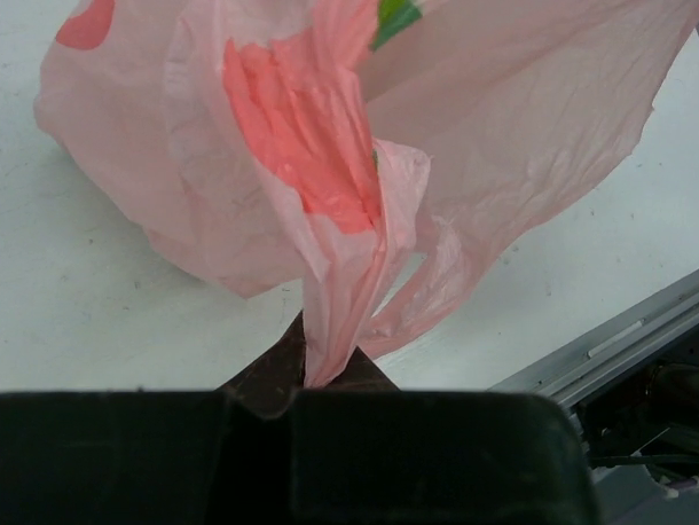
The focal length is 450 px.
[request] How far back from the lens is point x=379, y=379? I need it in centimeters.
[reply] 8.8 centimeters.
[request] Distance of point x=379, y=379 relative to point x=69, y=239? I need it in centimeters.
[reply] 31.5 centimeters.
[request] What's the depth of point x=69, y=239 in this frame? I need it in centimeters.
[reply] 32.0 centimeters.
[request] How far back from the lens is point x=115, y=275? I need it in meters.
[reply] 0.327 meters.
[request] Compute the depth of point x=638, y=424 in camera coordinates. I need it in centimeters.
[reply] 44.8 centimeters.
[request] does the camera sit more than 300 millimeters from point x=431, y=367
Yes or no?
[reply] Yes.
